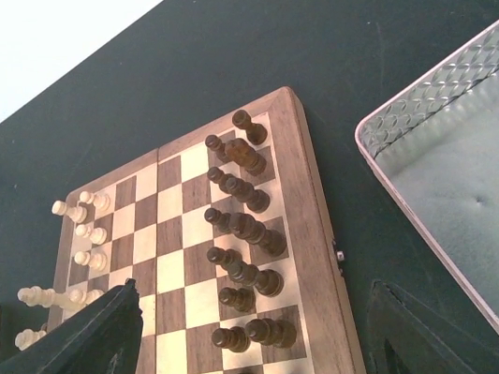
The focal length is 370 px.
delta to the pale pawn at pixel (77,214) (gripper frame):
0.180 m to the left / 0.128 m down / 0.249 m forward.
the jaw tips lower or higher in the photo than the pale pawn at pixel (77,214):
Lower.
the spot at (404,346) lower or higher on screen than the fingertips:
Lower.
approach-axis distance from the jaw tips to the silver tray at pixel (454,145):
0.153 m.
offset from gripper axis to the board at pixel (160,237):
0.077 m to the left / 0.112 m down.
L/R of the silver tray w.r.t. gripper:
Right.
